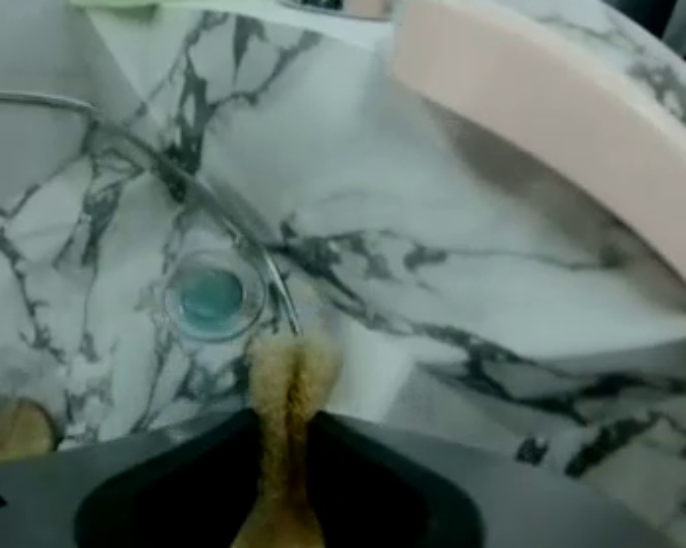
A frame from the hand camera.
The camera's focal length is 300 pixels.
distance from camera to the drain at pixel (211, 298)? 155 mm
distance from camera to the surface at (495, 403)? 146 mm
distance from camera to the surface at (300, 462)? 99 mm
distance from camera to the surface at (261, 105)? 102 mm
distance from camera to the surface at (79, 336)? 120 mm
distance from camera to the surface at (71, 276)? 136 mm
